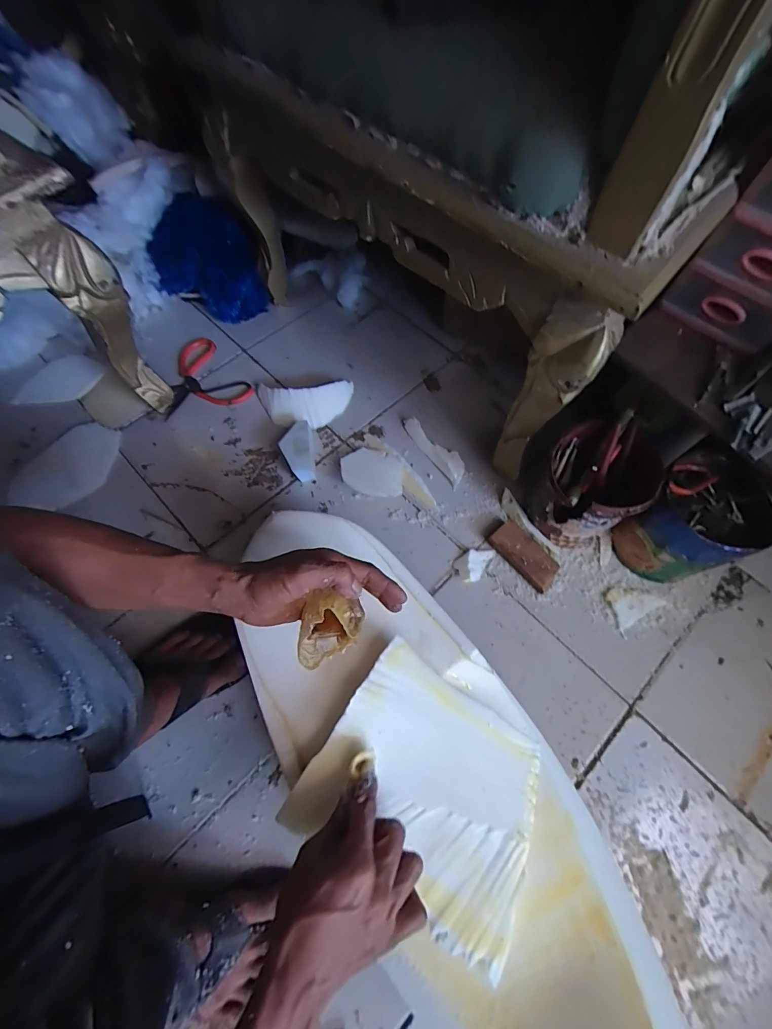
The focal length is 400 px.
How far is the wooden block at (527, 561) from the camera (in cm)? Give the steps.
Endpoints: (497, 527), (553, 582)
Actual size ≈ 12.2 cm
Apparent size = sqrt((553 - 497)^2 + (582 - 527)^2) = 78 px
Distance from the camera = focal length * actual size / apparent size = 400 * 12.2 / 78 = 62.6 cm
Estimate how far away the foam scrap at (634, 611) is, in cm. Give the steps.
Endpoints: (618, 629), (665, 599)
Actual size ≈ 8.6 cm
Apparent size = sqrt((665 - 618)^2 + (629 - 599)^2) = 56 px
Distance from the camera = focal length * actual size / apparent size = 400 * 8.6 / 56 = 61.4 cm
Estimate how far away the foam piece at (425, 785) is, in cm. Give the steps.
Endpoints: (291, 791), (507, 958)
Actual size ≈ 27.1 cm
Apparent size = sqrt((507 - 291)^2 + (958 - 791)^2) = 273 px
Distance from the camera = focal length * actual size / apparent size = 400 * 27.1 / 273 = 39.7 cm
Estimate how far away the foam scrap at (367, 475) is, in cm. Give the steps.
Endpoints: (340, 472), (402, 472)
Actual size ≈ 10.5 cm
Apparent size = 402 - 340 = 62 px
Distance from the camera = focal length * actual size / apparent size = 400 * 10.5 / 62 = 67.7 cm
